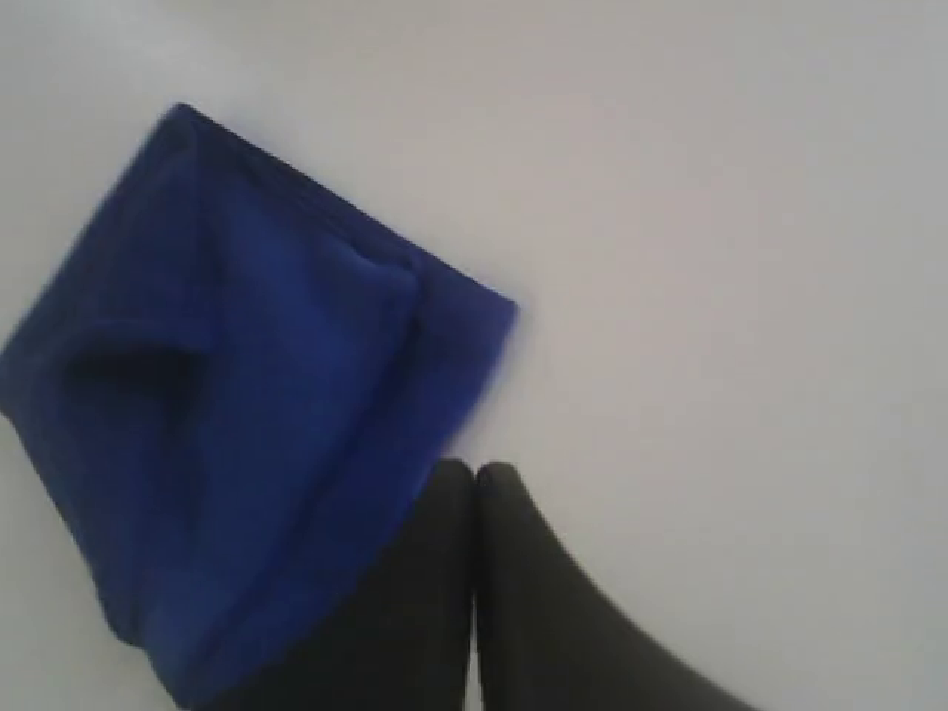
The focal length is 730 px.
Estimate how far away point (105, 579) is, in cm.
28.5
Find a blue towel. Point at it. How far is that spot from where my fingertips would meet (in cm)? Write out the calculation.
Where the fingertips would meet: pixel (469, 518), depth: about 12.0 cm
Blue towel: pixel (242, 376), depth: about 28.8 cm
Forward = object depth - fingertip depth = 28.8 - 12.0 = 16.8 cm
Right of the fingertips: about -9.0 cm
Down from the fingertips: about -1.1 cm
Distance = sqrt(forward^2 + right^2 + down^2) = sqrt(16.8^2 + (-9.0)^2 + (-1.1)^2) = 19.1 cm
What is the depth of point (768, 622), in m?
0.221
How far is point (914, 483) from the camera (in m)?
0.216
